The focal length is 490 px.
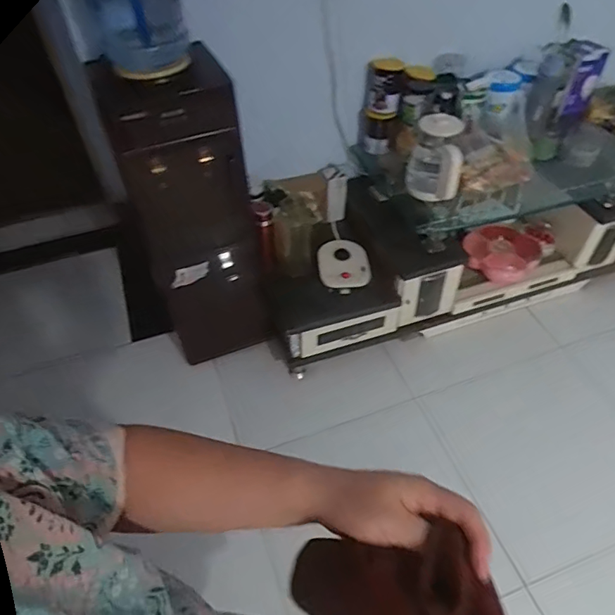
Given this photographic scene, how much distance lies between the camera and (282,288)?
5.352 ft

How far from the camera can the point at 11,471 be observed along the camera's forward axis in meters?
0.267

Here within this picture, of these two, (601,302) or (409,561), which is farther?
(601,302)

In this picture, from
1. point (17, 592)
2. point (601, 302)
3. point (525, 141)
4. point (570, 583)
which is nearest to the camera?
point (17, 592)

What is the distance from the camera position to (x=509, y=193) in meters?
1.564

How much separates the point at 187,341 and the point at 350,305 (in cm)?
62.1

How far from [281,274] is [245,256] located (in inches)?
5.19

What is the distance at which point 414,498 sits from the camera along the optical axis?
0.352 metres

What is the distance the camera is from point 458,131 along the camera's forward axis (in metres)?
1.315

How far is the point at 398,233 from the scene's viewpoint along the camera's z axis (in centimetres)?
167.9

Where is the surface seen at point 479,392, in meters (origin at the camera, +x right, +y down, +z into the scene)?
(0.579, 0.285, 1.637)

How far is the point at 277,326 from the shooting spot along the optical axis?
1.670 metres

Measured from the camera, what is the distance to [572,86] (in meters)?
1.691

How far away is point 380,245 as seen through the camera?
169.2cm

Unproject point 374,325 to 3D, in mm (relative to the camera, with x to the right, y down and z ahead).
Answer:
(222, 59, 1605)

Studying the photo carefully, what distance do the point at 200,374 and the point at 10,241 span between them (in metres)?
1.136

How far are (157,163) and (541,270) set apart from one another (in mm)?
1337

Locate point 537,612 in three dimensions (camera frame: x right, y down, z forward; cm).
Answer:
(58.6, 77.8, 124.2)

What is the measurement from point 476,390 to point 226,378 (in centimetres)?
86.6

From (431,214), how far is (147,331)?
1.122 metres

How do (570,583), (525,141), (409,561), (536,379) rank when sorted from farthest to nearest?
(536,379) > (525,141) > (570,583) > (409,561)

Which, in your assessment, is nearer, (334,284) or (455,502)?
(455,502)
